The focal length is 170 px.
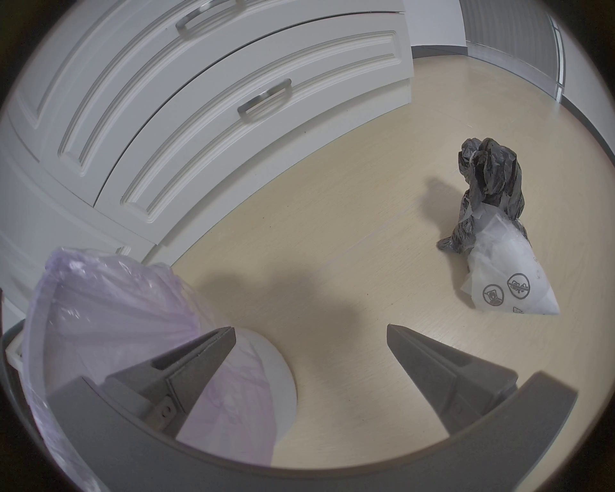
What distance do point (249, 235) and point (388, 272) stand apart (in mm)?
260

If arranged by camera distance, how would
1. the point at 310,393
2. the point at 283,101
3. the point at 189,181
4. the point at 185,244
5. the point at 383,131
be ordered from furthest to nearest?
the point at 185,244 → the point at 383,131 → the point at 189,181 → the point at 283,101 → the point at 310,393

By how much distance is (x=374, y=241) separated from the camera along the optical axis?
0.227 metres

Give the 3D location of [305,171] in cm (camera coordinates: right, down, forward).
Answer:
(-0.5, -16.3, 34.2)

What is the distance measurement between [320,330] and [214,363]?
0.157 m

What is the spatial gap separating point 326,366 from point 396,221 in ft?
0.724

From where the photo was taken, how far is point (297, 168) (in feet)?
1.173

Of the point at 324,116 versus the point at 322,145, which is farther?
the point at 322,145

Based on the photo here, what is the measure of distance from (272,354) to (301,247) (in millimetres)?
165

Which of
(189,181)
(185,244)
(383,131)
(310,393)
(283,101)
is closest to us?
(310,393)

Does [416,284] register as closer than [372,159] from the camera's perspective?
Yes

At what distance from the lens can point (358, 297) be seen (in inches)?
8.01

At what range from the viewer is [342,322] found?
0.197 metres

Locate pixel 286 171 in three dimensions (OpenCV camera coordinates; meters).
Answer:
(-0.051, -0.174, 0.366)

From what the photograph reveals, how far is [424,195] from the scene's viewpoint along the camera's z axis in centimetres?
22.4

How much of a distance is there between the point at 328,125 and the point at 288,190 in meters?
0.175

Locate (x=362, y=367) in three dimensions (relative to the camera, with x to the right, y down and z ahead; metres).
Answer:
(0.065, 0.142, 0.164)

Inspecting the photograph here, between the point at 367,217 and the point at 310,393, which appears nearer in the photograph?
the point at 310,393

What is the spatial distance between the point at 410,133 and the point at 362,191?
199 mm

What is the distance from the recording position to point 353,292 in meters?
0.208

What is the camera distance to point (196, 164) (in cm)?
25.6

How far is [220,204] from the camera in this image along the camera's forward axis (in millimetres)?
350

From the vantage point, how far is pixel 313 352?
0.629ft
